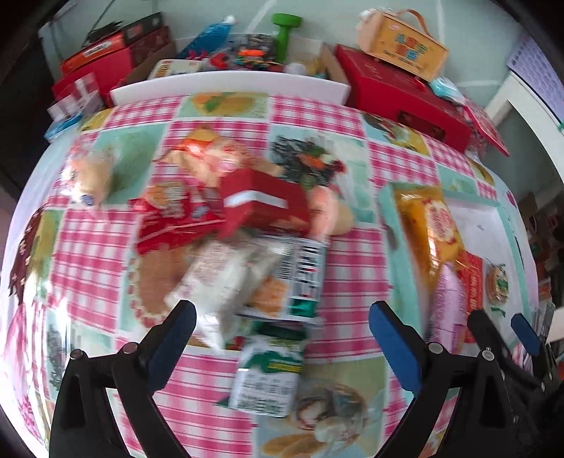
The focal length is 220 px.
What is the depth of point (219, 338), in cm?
11.9
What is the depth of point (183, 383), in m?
0.14
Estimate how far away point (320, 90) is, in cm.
27.0
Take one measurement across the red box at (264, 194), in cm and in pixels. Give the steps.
True size ≈ 4.5 cm
Edges: (264, 173), (264, 230)
Apparent size = 230 − 173 = 57 px
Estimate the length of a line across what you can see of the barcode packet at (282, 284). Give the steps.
True size ≈ 6.4 cm
Edges: (279, 320), (288, 236)
Apparent size = √((288 − 279)² + (320 − 236)²) = 84 px
